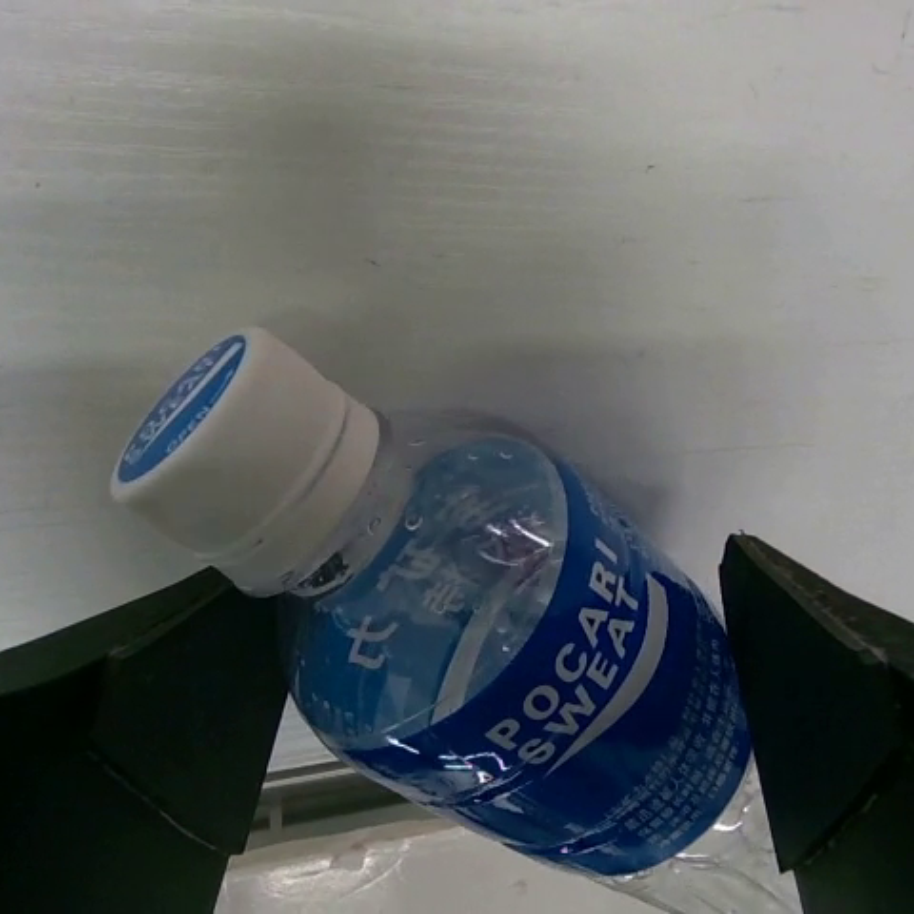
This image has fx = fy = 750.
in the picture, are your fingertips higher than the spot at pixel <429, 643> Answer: Yes
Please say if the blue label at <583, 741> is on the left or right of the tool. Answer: Right
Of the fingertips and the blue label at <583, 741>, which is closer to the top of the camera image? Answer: The fingertips
